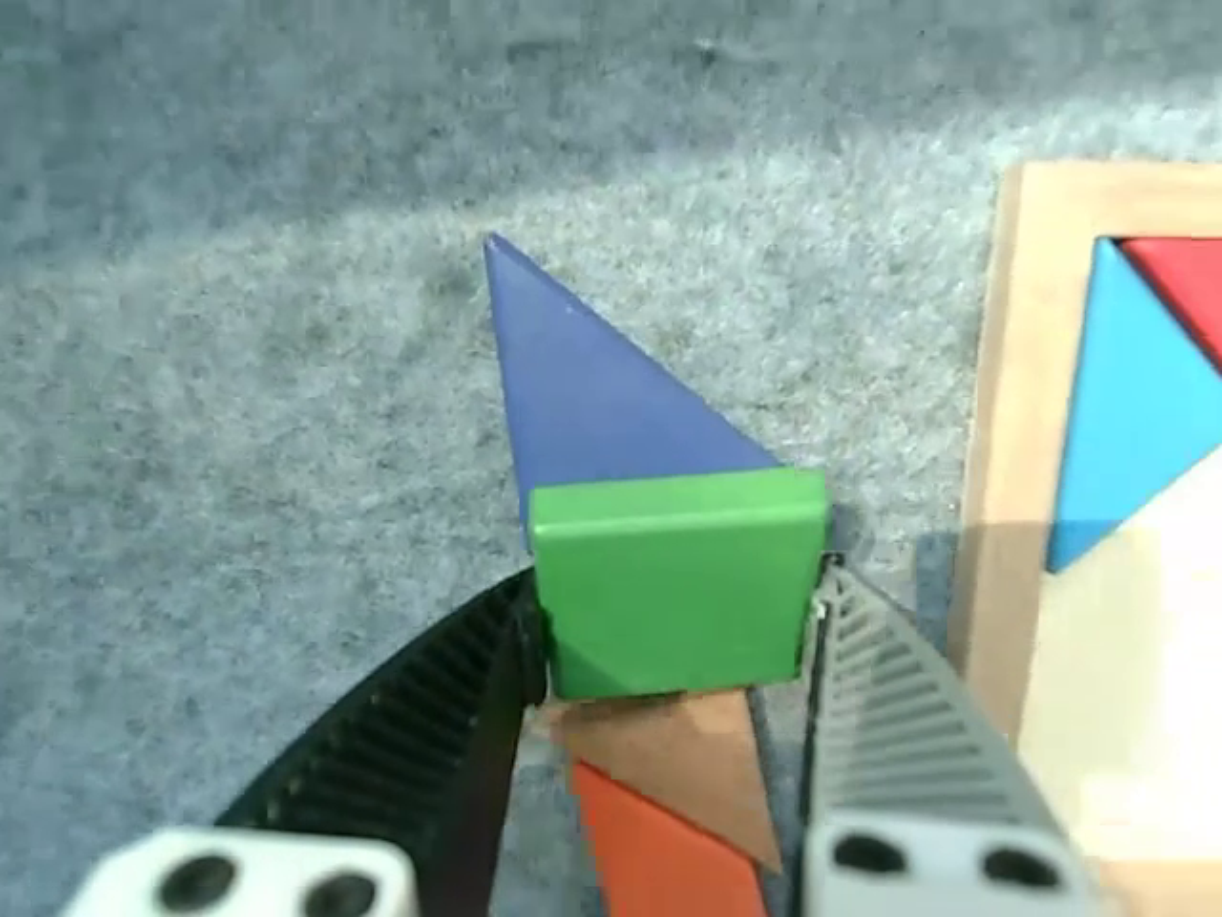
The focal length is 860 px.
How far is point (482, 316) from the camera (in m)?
0.13
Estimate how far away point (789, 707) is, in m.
0.14
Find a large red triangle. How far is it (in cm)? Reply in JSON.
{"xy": [1180, 268], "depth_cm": 11.6}
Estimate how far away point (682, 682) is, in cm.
13.1
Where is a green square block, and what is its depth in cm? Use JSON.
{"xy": [676, 581], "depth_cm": 11.9}
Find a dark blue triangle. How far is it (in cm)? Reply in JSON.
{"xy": [596, 411], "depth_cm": 12.4}
